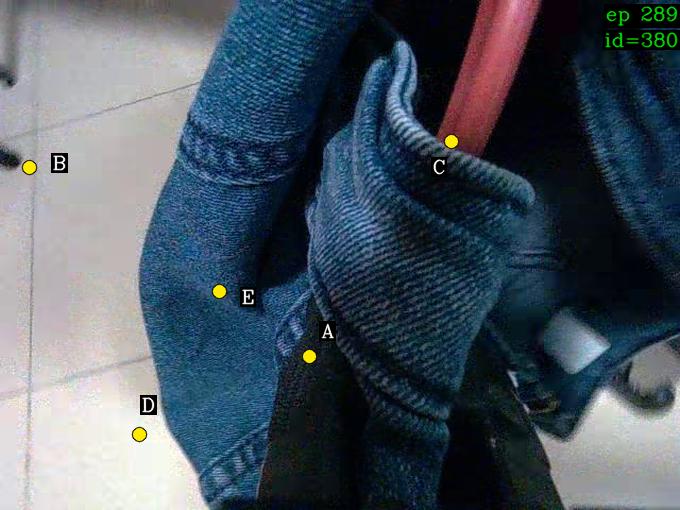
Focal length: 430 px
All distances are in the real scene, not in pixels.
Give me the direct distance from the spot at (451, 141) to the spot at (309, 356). 0.038 m
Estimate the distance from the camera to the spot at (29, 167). 0.886 m
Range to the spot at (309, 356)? 0.063 m
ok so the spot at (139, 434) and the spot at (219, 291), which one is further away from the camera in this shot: the spot at (139, 434)
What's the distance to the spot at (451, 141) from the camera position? 0.065 m
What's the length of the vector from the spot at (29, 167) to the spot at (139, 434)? 0.597 m
